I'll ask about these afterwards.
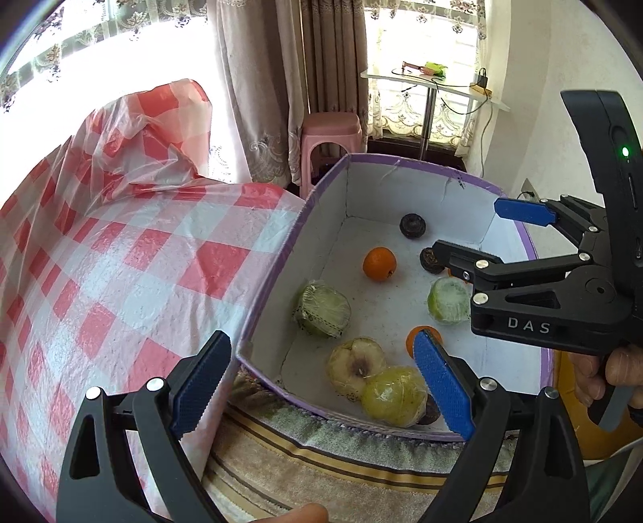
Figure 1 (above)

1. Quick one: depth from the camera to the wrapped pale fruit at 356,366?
0.23 meters
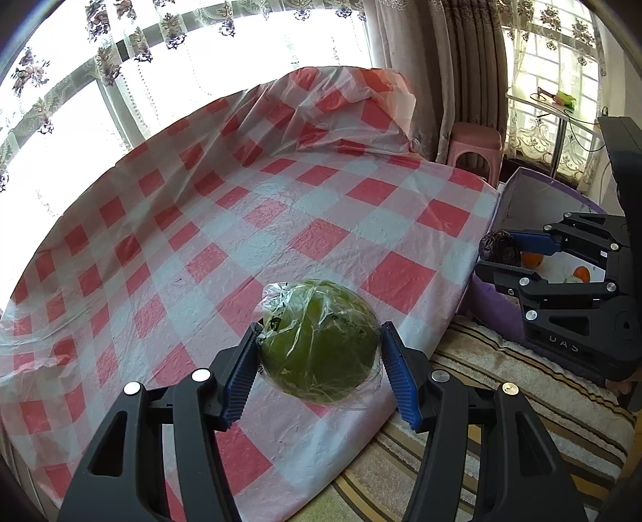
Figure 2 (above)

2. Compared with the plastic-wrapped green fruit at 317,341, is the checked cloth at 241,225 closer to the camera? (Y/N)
N
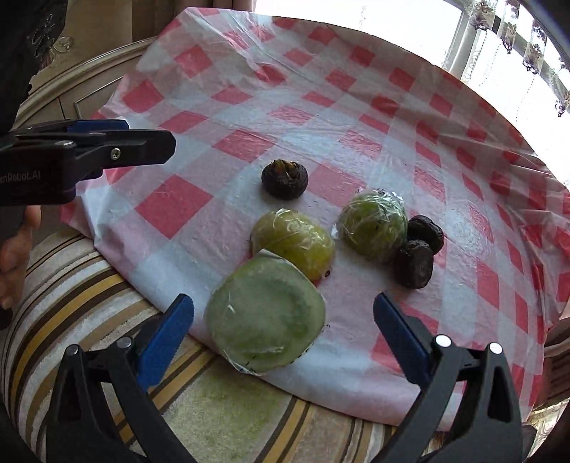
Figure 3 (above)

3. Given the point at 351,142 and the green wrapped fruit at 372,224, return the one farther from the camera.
the point at 351,142
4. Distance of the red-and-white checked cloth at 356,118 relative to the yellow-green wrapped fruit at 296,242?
0.31 meters
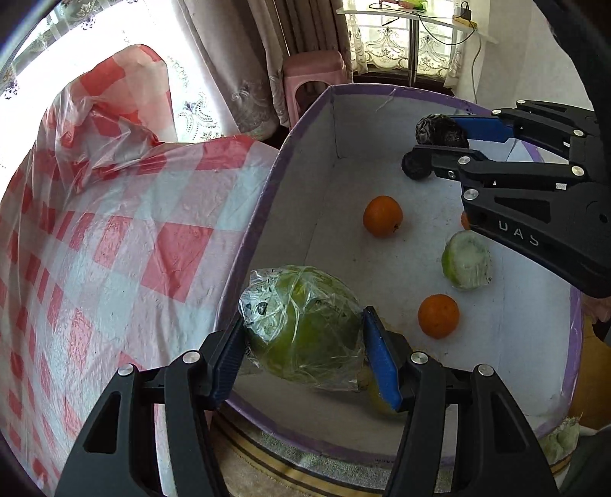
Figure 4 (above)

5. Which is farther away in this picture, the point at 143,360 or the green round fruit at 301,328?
the point at 143,360
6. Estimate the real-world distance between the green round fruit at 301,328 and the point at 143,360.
0.13 meters
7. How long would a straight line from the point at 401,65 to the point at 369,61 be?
0.24 meters
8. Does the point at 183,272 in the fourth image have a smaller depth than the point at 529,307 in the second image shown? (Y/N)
N
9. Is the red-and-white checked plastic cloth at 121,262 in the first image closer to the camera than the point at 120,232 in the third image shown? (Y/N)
N
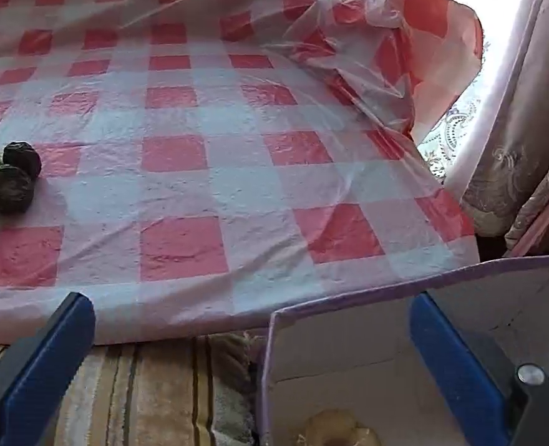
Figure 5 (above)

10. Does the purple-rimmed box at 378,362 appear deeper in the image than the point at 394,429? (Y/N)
Y
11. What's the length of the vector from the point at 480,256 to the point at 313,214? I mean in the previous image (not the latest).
0.19 meters
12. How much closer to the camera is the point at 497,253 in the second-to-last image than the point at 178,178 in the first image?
0.06 meters
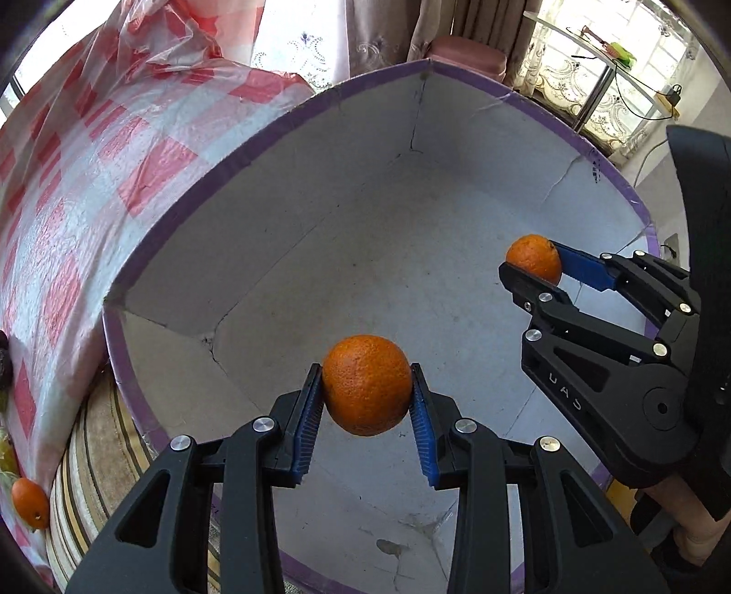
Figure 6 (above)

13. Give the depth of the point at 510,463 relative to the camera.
0.06 meters
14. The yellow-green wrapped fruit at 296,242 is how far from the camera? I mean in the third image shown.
0.14 meters
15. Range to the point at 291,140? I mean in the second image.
0.48 meters
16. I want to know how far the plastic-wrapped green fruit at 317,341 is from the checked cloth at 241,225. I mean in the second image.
0.30 meters
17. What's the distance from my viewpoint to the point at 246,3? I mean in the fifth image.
0.55 meters
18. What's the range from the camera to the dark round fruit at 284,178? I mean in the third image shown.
0.18 meters
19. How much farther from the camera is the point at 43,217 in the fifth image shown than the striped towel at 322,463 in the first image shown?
0.13 meters
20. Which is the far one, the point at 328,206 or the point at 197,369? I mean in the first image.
the point at 328,206
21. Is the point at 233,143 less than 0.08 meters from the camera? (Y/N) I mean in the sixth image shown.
N
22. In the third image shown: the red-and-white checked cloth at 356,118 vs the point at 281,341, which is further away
the red-and-white checked cloth at 356,118
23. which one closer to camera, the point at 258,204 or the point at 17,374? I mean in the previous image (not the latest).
the point at 17,374
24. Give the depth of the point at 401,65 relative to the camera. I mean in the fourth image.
1.17 meters
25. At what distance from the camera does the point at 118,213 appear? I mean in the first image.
0.29 meters
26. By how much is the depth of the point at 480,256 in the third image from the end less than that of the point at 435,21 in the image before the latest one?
0.17 meters
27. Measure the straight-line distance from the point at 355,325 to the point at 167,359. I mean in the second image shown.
0.24 meters
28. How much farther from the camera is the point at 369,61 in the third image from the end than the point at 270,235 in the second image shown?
0.90 meters
